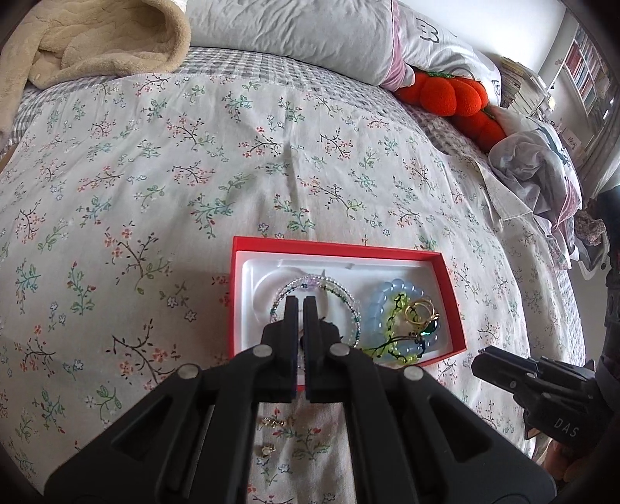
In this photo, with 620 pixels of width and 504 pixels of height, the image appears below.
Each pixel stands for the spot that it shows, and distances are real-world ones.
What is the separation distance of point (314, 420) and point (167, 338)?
0.125 m

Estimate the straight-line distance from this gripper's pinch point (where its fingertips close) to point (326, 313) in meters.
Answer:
0.036

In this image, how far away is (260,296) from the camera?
152mm

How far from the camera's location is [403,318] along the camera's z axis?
0.526 ft

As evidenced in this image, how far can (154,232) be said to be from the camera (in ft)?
0.609

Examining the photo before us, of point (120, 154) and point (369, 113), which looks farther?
point (369, 113)

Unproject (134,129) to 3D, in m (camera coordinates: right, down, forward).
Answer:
(-0.245, -0.170, 0.261)

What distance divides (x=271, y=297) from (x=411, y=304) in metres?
0.107

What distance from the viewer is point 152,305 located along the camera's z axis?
15.2 centimetres

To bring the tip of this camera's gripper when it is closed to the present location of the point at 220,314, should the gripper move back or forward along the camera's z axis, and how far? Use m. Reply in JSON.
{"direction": "forward", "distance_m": 0.040}

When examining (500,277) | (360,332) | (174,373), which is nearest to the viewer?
(174,373)

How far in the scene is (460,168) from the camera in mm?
428

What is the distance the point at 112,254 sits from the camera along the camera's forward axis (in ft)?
0.528

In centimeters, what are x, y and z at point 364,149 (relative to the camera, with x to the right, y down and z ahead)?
(10.1, -14.9, 34.6)

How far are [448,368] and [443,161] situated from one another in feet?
1.322

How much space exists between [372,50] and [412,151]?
1.042 ft

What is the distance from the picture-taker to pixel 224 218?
0.206 m

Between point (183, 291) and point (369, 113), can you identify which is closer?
point (183, 291)

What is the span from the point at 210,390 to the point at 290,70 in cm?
56.3

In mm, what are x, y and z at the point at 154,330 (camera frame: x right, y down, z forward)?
(-107, 63, 144)

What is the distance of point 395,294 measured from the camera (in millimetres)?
171

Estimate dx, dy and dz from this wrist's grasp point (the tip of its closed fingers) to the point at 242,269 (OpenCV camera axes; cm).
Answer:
(-3.6, -1.9, 1.8)

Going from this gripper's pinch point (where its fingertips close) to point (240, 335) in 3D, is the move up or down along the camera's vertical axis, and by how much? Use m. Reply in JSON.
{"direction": "down", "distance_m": 0.018}

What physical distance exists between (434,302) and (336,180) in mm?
192

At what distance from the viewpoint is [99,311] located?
133mm

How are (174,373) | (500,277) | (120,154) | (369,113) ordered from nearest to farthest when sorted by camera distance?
1. (174,373)
2. (120,154)
3. (500,277)
4. (369,113)
